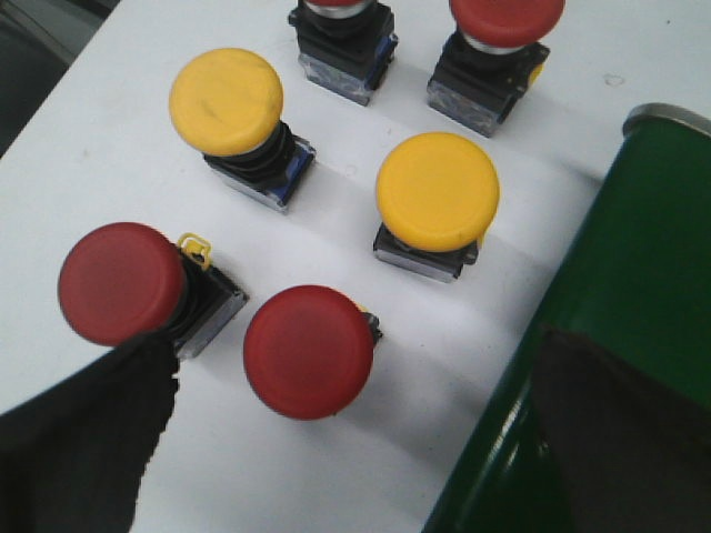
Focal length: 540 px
Tell me how wide the red button at x=309, y=339 is.
(1) 0.8 inches (2) 1.5 inches (3) 0.4 inches (4) 0.2 inches
2
Tell me how wide the yellow button at x=226, y=94 is.
(1) 1.5 inches (2) 0.8 inches (3) 0.5 inches
1
Need depth of the red button at x=309, y=339 from the camera.
(1) 3.7 inches (2) 6.3 inches (3) 10.7 inches
2
how far away is the yellow button at x=226, y=94 from the camera in this shot
(1) 1.8 inches (2) 0.9 inches (3) 3.5 inches (4) 7.1 inches
4
